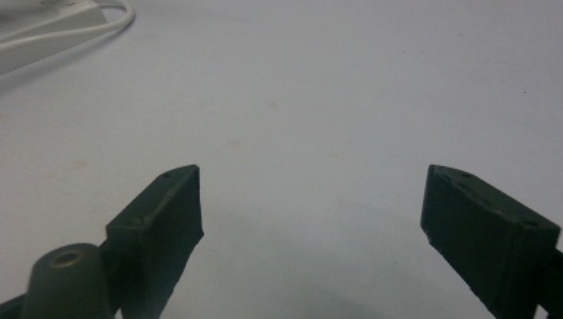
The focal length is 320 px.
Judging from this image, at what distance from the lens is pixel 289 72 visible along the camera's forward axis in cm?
24.1

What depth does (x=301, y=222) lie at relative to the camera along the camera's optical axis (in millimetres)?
147

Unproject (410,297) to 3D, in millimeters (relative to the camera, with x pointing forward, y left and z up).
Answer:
(122, -50, -54)

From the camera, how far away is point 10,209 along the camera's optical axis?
158 millimetres

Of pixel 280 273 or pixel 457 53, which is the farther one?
pixel 457 53

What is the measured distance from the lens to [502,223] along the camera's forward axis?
6.7 cm

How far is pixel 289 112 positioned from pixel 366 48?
10.7 cm

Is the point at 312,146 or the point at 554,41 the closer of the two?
the point at 312,146

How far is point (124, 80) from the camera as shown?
9.44 inches

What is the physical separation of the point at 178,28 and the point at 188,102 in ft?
0.427

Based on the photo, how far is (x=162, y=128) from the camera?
19.8 centimetres

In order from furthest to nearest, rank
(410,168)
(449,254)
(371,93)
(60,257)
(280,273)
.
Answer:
(371,93), (410,168), (280,273), (449,254), (60,257)

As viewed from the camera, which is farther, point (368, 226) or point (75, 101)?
point (75, 101)

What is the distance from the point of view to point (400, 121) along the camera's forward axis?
0.196 m

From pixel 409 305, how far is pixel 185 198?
3.71 inches

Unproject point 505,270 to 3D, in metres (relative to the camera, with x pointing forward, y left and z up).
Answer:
(0.066, -0.047, -0.023)

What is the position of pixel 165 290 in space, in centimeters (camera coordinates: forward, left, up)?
(7.2, 2.7, -3.0)

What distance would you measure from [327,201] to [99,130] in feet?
0.488

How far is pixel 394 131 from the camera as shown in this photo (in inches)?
7.48

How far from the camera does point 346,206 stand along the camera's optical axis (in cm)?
15.3

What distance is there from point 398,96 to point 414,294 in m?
0.135

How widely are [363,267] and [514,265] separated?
7.2cm

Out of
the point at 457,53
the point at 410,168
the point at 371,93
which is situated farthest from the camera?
the point at 457,53
